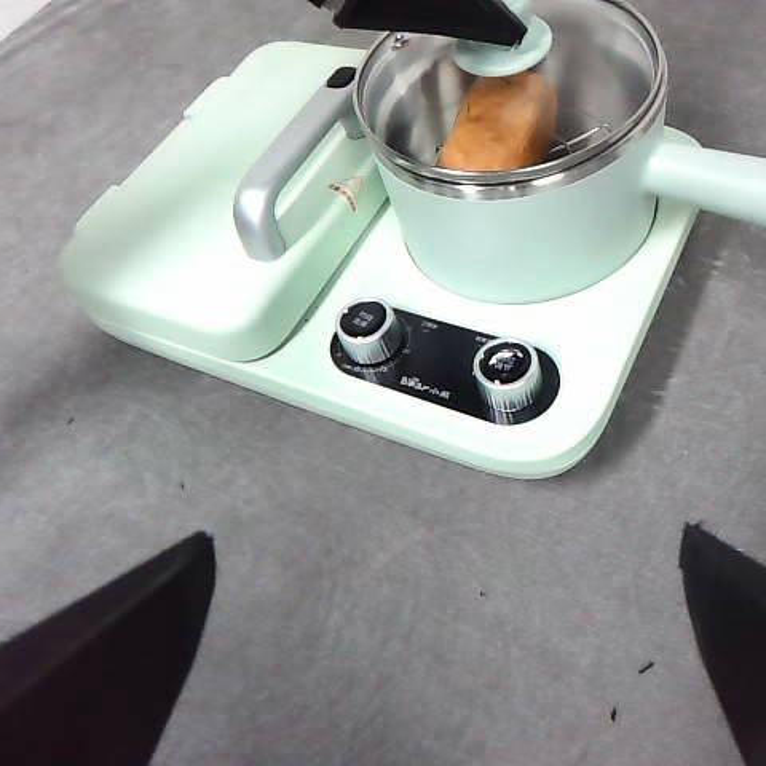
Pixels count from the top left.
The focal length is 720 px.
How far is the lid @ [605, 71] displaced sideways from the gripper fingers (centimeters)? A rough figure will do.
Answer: About 8 cm right, I think.
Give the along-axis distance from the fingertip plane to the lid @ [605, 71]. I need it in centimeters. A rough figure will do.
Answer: 32 cm in the pointing direction.
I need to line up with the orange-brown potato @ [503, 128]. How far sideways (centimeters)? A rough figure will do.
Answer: Roughly 3 cm right for the orange-brown potato @ [503, 128].
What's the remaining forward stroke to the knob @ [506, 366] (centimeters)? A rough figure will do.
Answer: 23 cm more.
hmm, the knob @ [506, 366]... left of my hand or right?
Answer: I'd say right.
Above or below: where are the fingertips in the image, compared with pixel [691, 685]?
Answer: The fingertips appear above pixel [691, 685] in the image.
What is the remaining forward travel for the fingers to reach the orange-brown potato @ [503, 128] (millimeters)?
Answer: Approx. 287 mm.
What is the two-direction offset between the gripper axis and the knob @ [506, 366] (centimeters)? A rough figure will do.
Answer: To center the knob @ [506, 366] on the tool axis, the gripper moves 3 cm right and 5 cm down.
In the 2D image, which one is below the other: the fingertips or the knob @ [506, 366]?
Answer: The fingertips appear below the knob @ [506, 366] in the 2D image.
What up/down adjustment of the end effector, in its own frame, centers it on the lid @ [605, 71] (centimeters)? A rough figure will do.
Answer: In the tool frame, the vertical correction needed to align with the lid @ [605, 71] is 9 cm up.
